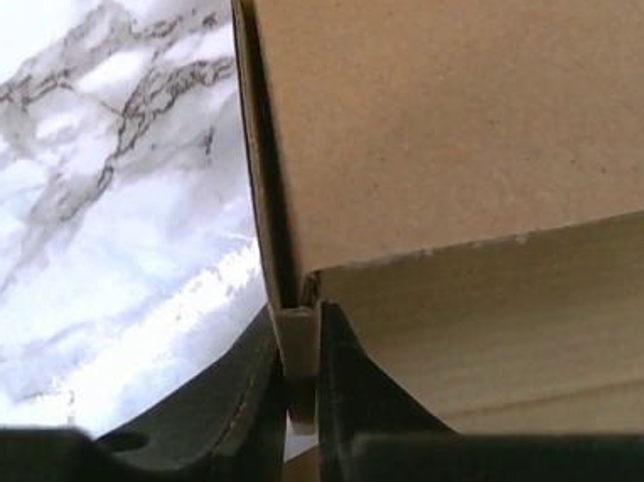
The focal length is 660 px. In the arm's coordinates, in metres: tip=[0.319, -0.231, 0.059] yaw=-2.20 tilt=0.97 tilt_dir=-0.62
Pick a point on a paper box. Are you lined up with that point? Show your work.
Paper box: pixel (547, 76)
Going straight down, the gripper lands at: (312, 313)
Offset right in the picture ≈ 0.036 m
Offset up in the picture ≈ 0.032 m
Picture right, in the arm's axes = (cos(yaw), sin(yaw)) = (cos(-2.20), sin(-2.20)) = (-0.589, -0.808)
Picture up, in the arm's axes = (-sin(yaw), cos(yaw)) = (0.808, -0.589)
Move = offset right × picture right + offset up × picture up = 0.036 × (-0.589, -0.808) + 0.032 × (0.808, -0.589) = (0.005, -0.048) m
Goal = tip + move = (0.319, -0.231) + (0.005, -0.048) = (0.324, -0.279) m
Distance to move = √(0.005² + (-0.048)²) = 0.048 m
Lined up (within 0.02 m)? 0.048 ≥ 0.02, so no
